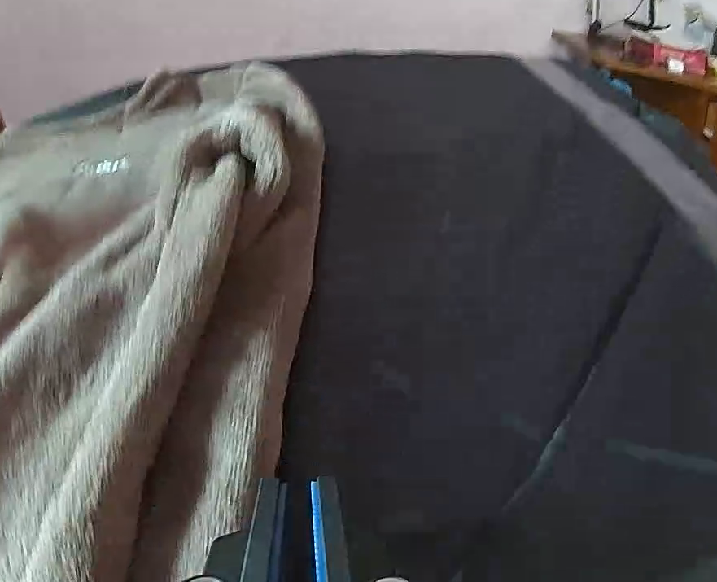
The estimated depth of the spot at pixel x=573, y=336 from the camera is 191 mm.
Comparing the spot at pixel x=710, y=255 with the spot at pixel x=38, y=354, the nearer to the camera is the spot at pixel x=38, y=354.
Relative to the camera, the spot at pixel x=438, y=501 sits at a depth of 139 mm.
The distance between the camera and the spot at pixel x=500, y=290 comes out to 217 mm.
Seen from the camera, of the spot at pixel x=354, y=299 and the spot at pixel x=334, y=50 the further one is the spot at pixel x=334, y=50.
